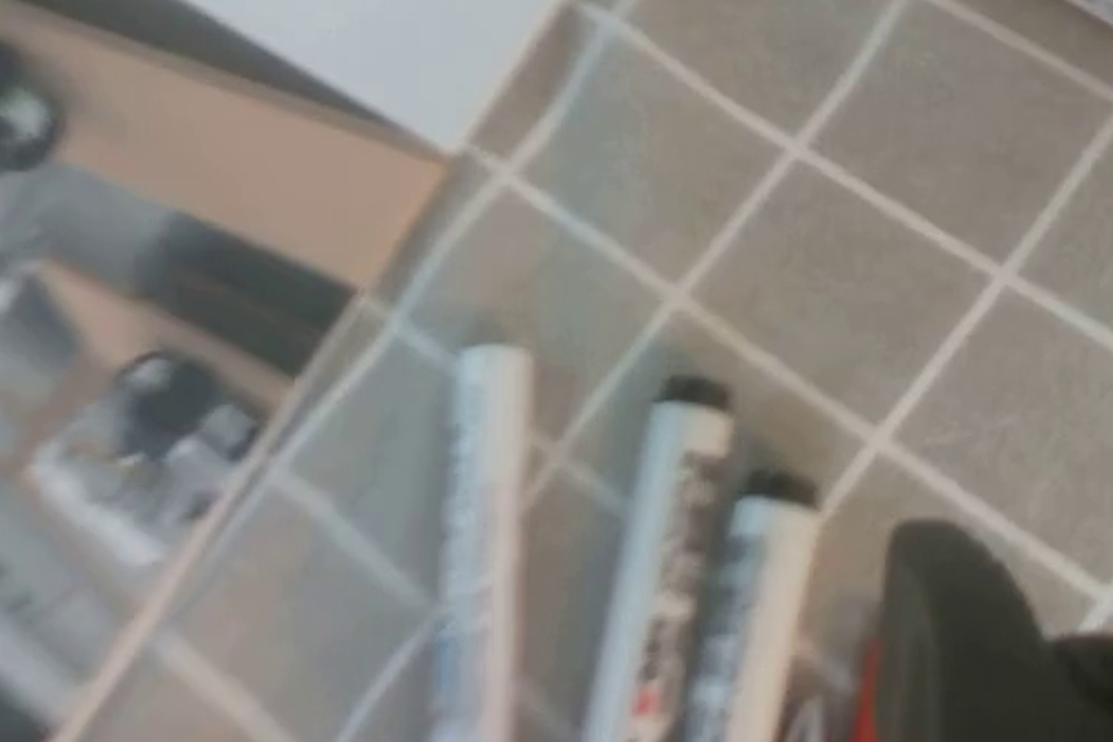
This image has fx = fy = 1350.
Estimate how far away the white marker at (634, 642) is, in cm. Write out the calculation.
Real size ≈ 1.5 cm
Opposite edges: (605, 637), (686, 653)
Size in pixels = √((686 − 605)² + (653 − 637)²) = 83 px
Distance from the camera = focal length × real size / size in pixels = 1350 × 1.5 / 83 = 24.4 cm
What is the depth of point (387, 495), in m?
0.270
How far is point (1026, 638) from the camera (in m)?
0.093
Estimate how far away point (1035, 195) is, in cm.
25.7
